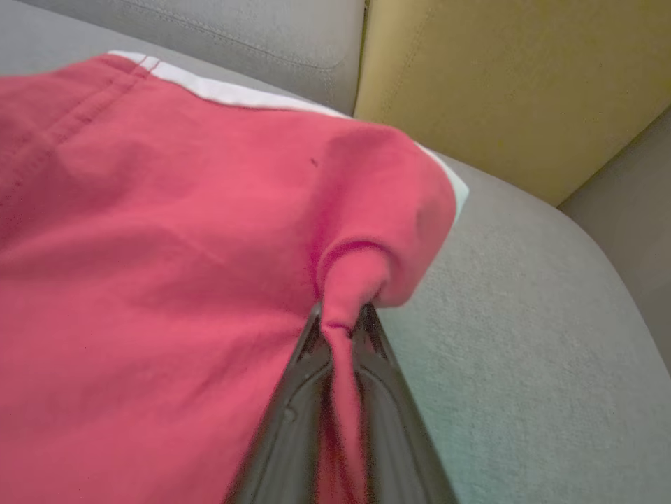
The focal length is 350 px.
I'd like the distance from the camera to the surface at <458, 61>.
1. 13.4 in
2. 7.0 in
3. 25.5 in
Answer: 1. 13.4 in
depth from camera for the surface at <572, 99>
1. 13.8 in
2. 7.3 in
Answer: 1. 13.8 in
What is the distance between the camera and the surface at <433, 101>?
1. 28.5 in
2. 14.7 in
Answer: 2. 14.7 in
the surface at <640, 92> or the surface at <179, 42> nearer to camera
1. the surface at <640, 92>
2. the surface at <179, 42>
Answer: 1. the surface at <640, 92>
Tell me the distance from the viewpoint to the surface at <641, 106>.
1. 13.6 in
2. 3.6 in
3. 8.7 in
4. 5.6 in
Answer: 1. 13.6 in
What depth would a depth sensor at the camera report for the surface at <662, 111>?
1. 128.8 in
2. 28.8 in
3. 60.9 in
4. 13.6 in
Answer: 4. 13.6 in
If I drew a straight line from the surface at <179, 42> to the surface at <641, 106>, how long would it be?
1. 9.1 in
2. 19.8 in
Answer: 2. 19.8 in
